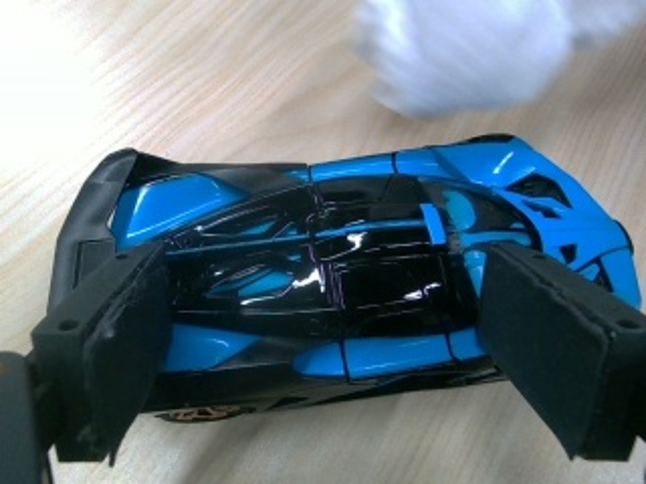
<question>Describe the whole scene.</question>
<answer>A blue and black toy sports car sits on a surface with a light wood grain, seen from above. Two dark gripper jaws reach in from the lower left and lower right. A blurry whitish object is at the top of the view.</answer>
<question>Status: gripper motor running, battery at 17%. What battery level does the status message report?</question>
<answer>17%</answer>
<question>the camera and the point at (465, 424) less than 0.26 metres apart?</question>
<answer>Yes.</answer>
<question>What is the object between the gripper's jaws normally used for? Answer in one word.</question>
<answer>Play</answer>
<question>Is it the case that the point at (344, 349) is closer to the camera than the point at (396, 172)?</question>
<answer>Yes.</answer>
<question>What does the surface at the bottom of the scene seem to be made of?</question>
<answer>It seems to be made of light wood or a wood-look laminate.</answer>
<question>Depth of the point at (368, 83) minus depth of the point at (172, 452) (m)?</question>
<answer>0.07 metres.</answer>
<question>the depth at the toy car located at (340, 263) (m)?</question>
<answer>0.09 metres.</answer>
